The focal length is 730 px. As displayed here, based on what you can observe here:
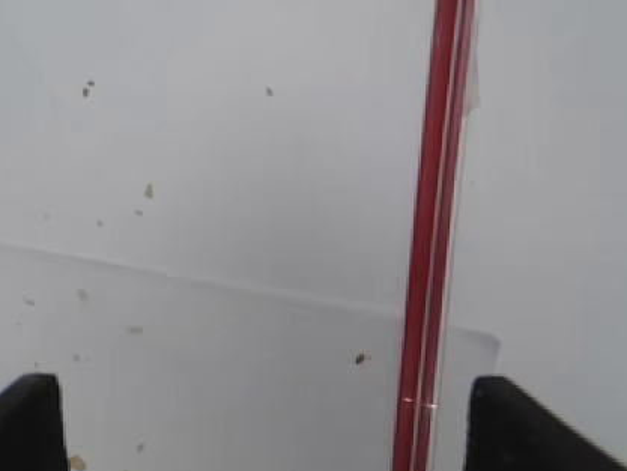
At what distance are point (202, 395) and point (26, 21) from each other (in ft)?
0.400

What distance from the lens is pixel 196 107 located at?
0.213 meters

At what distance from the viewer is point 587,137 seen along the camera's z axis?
8.51 inches

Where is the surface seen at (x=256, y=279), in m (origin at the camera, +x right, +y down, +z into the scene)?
(-0.017, 0.013, 0.219)

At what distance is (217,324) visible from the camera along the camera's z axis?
0.725 feet

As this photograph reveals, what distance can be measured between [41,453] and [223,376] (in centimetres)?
11.9

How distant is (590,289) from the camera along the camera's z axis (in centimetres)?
22.2

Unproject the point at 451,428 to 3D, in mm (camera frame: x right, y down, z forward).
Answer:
(42, 58, 226)

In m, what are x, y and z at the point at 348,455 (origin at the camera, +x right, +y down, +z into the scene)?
(0.010, 0.067, 0.227)

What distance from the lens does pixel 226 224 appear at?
0.713 feet

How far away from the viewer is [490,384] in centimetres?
11.5

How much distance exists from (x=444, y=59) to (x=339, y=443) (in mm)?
118

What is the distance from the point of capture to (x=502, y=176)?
0.217 m

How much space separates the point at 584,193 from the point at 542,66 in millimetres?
38

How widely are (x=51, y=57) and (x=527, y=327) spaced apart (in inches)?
6.32

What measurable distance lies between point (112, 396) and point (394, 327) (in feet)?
0.292

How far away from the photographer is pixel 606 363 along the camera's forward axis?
22.5 cm

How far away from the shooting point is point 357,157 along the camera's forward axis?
0.215m
